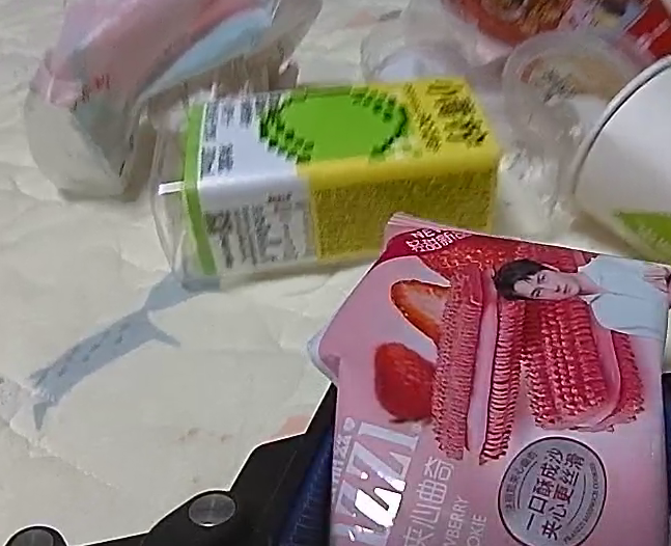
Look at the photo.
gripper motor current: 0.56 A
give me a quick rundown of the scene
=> Several packaged items are spread on a pale quilted surface with a fish-like print. A pink package with strawberries on it is in front, near dark gripper hardware, and a yellow, green and white box sits behind it. Further back are plastic wrapping, clear containers and a white cup or tub.
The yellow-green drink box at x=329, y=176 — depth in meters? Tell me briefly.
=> The camera is 0.196m from the yellow-green drink box at x=329, y=176.
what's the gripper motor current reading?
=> The gripper motor current is 0.56 A.
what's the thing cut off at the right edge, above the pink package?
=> It's a white cup or tub with a bit of green on it, lying tilted.
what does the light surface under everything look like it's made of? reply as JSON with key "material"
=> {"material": "quilted fabric"}
